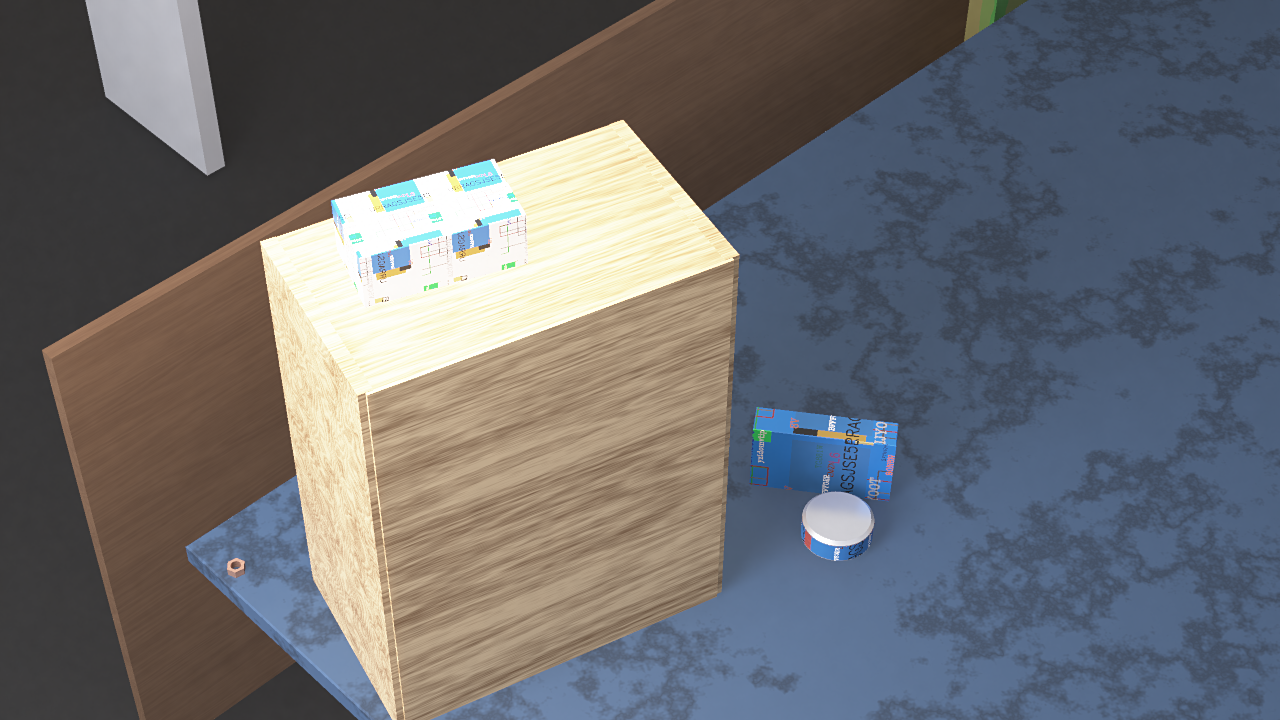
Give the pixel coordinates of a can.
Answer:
(837, 526)

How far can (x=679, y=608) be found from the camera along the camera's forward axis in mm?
2468

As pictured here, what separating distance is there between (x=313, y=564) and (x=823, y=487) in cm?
61.4

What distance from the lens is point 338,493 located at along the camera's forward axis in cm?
221.0

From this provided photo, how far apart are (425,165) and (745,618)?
774 millimetres

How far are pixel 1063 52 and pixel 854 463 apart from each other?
974 mm

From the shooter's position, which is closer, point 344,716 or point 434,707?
point 434,707

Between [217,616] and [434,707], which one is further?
[217,616]

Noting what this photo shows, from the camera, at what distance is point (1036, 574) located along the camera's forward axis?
8.259 feet

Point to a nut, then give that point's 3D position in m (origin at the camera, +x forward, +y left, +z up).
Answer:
(236, 564), at (2.514, 0.471, -0.239)

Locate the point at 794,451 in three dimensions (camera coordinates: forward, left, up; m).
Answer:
(2.559, -0.184, -0.109)

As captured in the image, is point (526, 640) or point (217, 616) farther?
point (217, 616)

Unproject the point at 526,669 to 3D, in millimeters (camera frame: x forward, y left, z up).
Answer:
(2394, 126, -344)

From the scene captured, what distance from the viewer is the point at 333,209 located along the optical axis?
208.4cm

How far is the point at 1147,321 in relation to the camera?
2.822m

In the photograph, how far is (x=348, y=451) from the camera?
2.100 m

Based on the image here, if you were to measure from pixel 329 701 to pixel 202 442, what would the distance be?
1.814 ft

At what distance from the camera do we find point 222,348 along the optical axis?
2732mm

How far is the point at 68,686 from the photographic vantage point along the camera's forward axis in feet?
10.453
